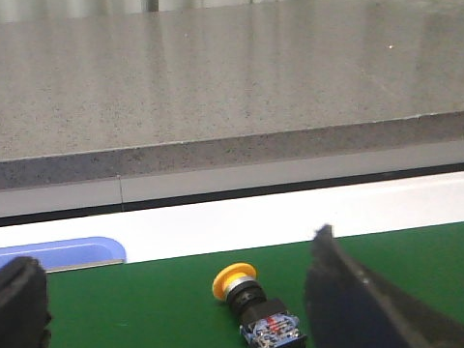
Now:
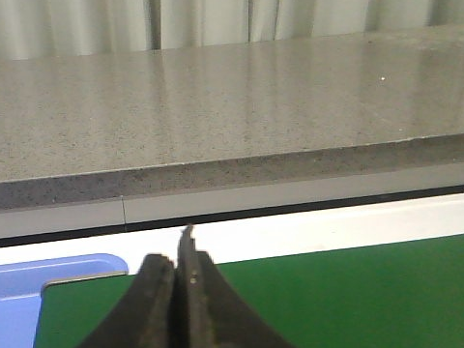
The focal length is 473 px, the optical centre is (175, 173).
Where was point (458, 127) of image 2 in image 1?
out of view
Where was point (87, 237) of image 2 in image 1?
[83, 217]
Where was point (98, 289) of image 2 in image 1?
[94, 280]
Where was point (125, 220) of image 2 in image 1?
[122, 200]
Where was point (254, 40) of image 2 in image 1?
[257, 1]
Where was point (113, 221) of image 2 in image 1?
[110, 201]
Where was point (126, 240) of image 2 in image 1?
[123, 221]
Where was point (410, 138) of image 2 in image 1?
[418, 115]
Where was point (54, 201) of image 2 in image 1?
[48, 181]
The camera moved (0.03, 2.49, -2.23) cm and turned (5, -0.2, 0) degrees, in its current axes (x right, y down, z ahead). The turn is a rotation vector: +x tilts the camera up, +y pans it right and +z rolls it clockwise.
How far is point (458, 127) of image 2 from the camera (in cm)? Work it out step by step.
In image 1: out of view, so can't triangulate
Depth by eye ≈ 63.8 cm
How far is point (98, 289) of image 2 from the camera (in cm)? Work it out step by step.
In image 1: (94, 280)
Lens distortion: small
Without the rotation = (94, 280) rotated by (-5, 0.2, 0) degrees = (94, 324)
Disparity in y = 324 − 289 = 35 px
Pixels from centre = 324 − 173 = 151 px
Depth = (focal length × move down − pixels from centre × move ahead) ÷ disparity = (473 × 2.49 − 151 × (-2.23)) ÷ 35 = (1177.77 − (-336.73)) ÷ 35 = 1514.5 ÷ 35 = 43.3 cm
